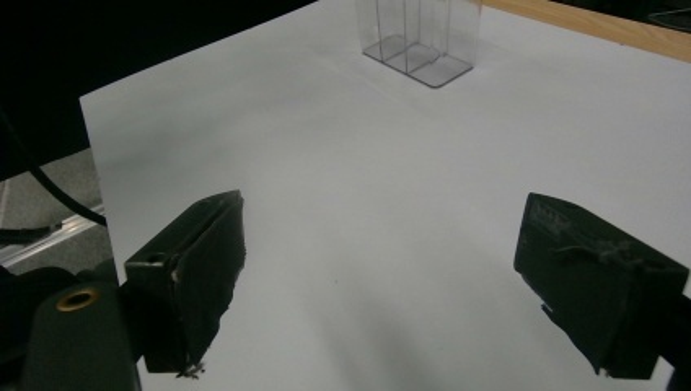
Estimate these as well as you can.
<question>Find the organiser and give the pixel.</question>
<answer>(x=419, y=38)</answer>
